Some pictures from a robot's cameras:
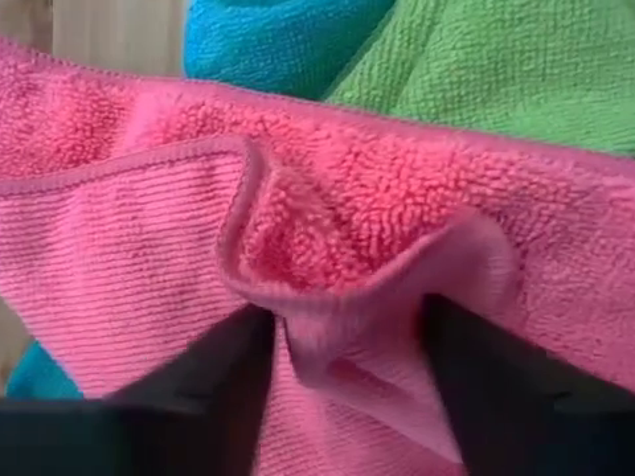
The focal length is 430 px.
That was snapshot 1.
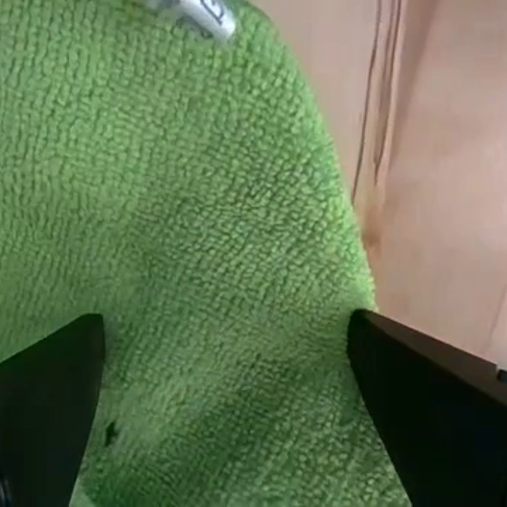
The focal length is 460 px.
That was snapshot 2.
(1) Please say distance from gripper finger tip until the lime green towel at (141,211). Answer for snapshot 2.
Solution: The lime green towel at (141,211) lies roughly 4 cm from the fingertips.
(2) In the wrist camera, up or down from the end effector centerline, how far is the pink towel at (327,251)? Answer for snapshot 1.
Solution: In the end effector frame, the vertical misalignment between the approach axis and the pink towel at (327,251) is 2 cm up.
